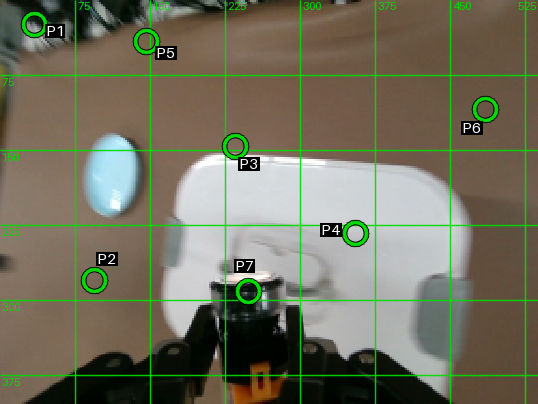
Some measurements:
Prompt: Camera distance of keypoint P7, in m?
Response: 0.131

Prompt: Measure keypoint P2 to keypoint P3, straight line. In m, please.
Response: 0.492

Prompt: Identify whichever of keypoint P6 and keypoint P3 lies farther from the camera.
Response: keypoint P3

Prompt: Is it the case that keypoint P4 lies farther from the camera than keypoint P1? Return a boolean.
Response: False

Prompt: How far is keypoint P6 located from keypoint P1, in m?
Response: 1.250

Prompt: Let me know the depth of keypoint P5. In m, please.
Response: 0.739

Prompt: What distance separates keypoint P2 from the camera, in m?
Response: 0.769

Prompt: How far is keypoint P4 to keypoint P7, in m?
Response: 0.191

